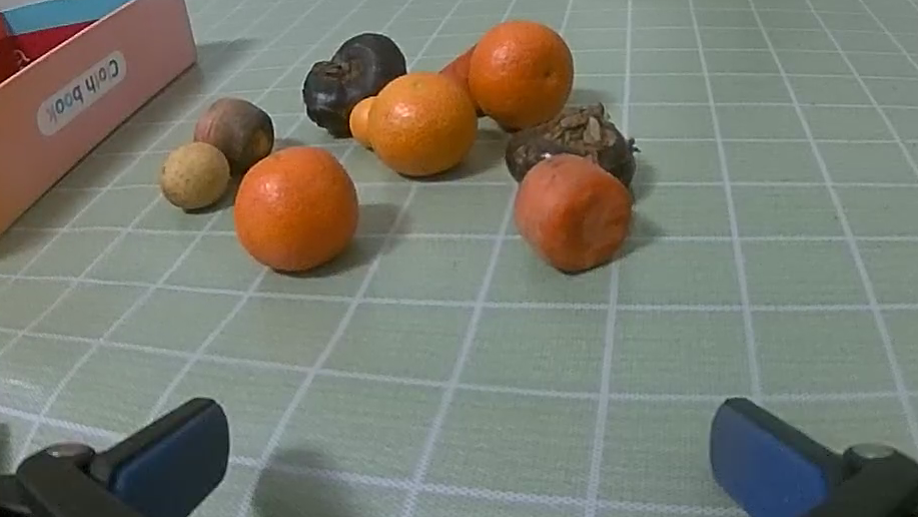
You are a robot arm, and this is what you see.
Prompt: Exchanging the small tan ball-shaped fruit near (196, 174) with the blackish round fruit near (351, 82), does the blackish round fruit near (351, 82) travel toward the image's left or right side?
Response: left

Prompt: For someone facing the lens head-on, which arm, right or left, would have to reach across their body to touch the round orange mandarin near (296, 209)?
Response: left

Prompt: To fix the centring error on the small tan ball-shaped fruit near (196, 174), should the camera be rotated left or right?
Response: left

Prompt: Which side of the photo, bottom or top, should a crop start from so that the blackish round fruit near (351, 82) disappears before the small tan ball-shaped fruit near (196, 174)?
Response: top

